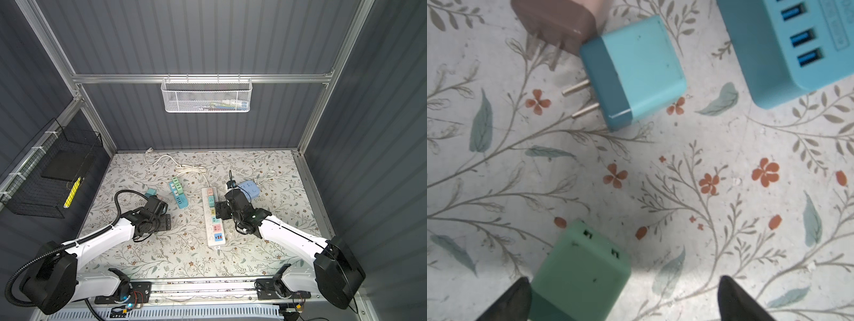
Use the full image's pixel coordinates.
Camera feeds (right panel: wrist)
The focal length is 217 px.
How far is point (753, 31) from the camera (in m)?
0.115
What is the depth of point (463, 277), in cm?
13.1
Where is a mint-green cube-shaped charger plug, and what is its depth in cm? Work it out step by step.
Location: (582, 280)
Edges: (542, 262), (612, 308)
Apparent span = √((612 - 542)² + (308 - 262)²) = 84 px
True span ≈ 4.1 cm
Depth = focal length · true span / apparent span = 217 · 4.1 / 84 = 10.6 cm
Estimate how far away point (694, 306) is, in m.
0.134
